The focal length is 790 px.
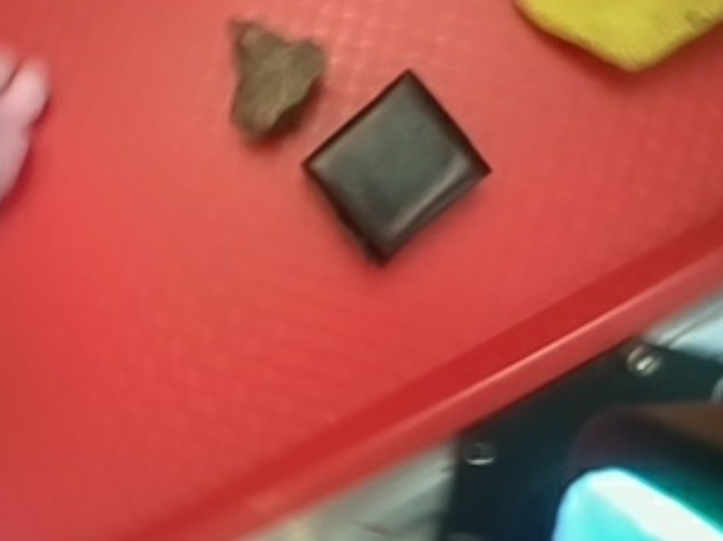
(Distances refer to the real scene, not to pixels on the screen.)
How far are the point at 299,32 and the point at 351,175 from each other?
0.197 ft

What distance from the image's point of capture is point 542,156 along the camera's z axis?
0.272m

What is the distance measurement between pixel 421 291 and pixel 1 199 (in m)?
0.146

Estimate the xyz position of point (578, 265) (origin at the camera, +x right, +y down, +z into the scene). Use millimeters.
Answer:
(73, -2, 275)

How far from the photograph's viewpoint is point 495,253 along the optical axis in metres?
0.273

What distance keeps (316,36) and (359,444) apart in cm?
13.8

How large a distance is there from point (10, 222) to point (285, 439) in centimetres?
12.3

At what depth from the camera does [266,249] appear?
0.269 metres

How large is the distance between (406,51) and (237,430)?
5.62 inches

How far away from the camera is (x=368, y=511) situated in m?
0.269

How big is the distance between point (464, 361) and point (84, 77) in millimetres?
164

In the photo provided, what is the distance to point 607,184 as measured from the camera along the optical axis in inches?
10.76

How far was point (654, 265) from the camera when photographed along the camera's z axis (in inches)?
10.67

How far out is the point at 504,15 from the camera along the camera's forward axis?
0.270 meters

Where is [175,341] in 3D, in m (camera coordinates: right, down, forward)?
(-0.064, 0.025, 0.270)

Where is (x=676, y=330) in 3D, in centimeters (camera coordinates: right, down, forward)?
(10.5, 2.0, 27.3)

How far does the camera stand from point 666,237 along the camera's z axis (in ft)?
0.904

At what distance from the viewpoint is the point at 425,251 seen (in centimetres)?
27.2
